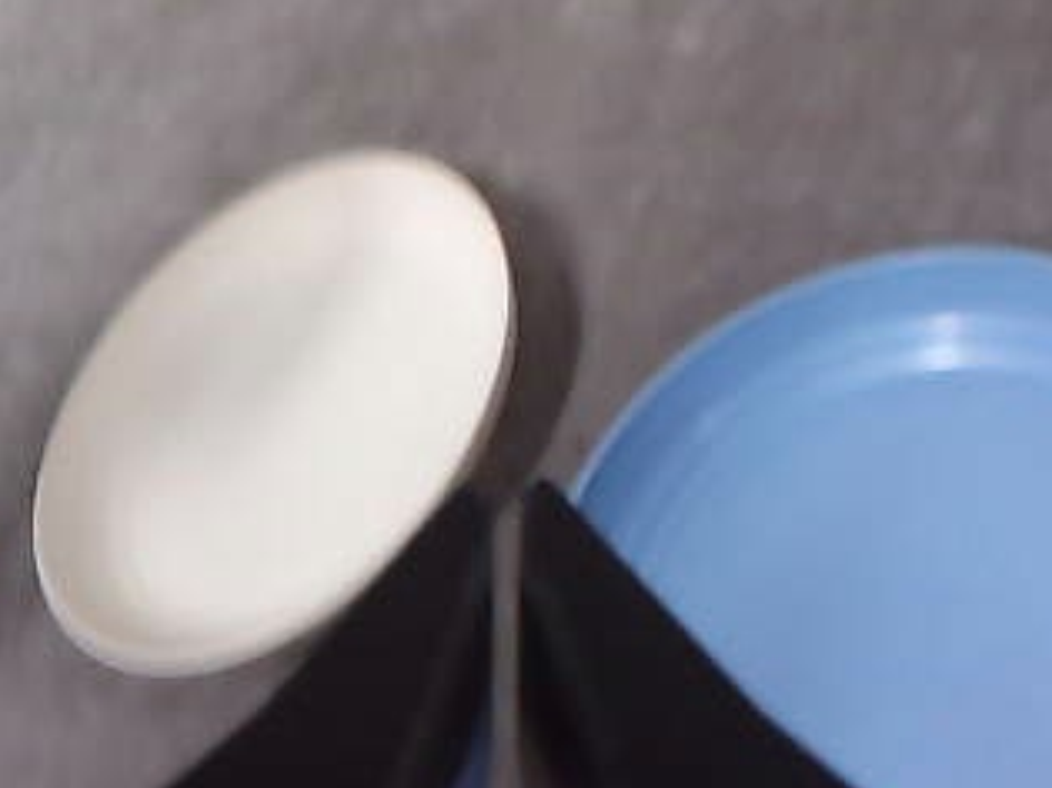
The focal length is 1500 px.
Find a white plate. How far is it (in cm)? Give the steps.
Pixel: (282, 402)
Endpoints: (74, 636), (472, 189)
Apparent size = √((472 - 74)² + (636 - 189)²) = 599 px
Physical size ≈ 19.6 cm
Distance = focal length × physical size / apparent size = 1500 × 19.6 / 599 = 49.1 cm
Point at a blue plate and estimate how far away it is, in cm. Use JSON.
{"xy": [986, 512], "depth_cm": 37.7}
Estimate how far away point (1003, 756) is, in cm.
34.2
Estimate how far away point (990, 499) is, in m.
0.379
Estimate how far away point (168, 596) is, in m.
0.506
